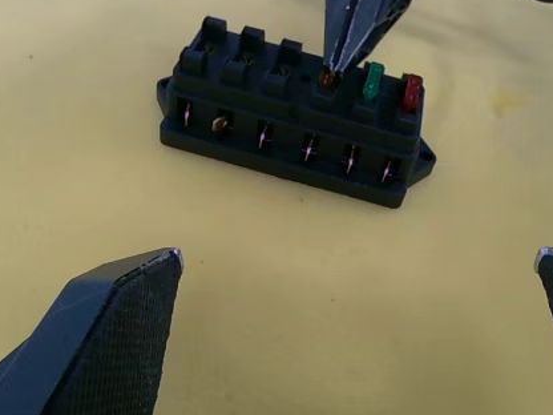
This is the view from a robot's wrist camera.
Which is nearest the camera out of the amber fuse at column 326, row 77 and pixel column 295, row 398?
pixel column 295, row 398
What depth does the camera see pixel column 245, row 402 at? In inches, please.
5.6
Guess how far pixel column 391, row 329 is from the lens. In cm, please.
15.9
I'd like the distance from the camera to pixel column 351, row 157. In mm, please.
188
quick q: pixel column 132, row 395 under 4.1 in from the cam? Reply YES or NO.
YES
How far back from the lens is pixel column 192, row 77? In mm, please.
189
